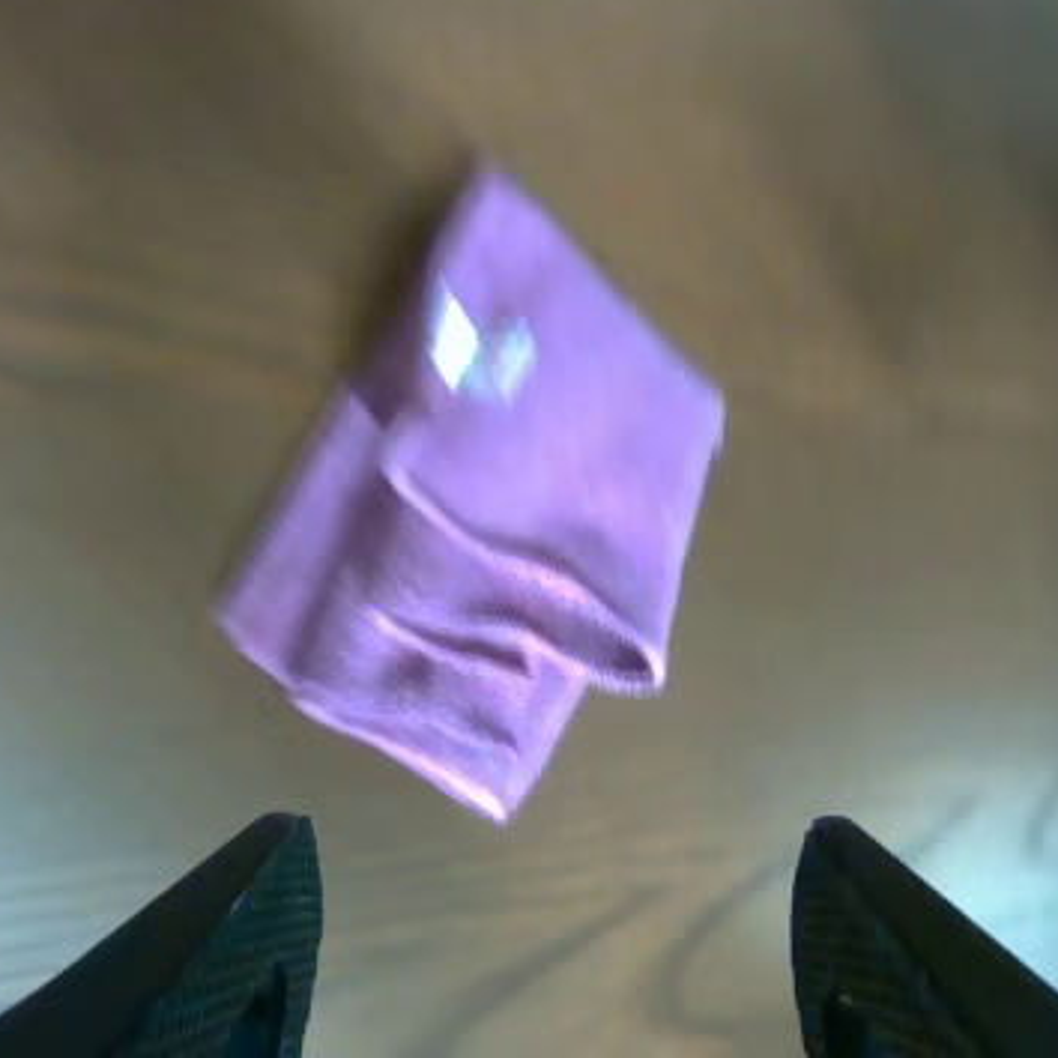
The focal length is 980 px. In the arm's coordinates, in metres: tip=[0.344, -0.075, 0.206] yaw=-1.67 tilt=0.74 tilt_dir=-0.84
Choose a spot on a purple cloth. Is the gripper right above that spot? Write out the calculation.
Purple cloth: pixel (458, 584)
Spot straight below the gripper: (149, 678)
Error right in the image ~ 0.077 m
Error up in the image ~ 0.029 m
Image right, in the arm's axes = (cos(yaw), sin(yaw)) = (cos(-1.67), sin(-1.67)) = (-0.099, -0.995)
Image up, in the arm's axes = (-sin(yaw), cos(yaw)) = (0.995, -0.099)
Move = error right * image right + error up * image up = 0.077 * (-0.099, -0.995) + 0.029 * (0.995, -0.099) = (0.021, -0.079) m
New position = tip + move = (0.344, -0.075) + (0.021, -0.079) = (0.365, -0.154) m
Length of the move = sqrt(0.021**2 + (-0.079)**2) = 0.082 m
Lined up (within 0.02 m)? 0.082 >= 0.02, so no
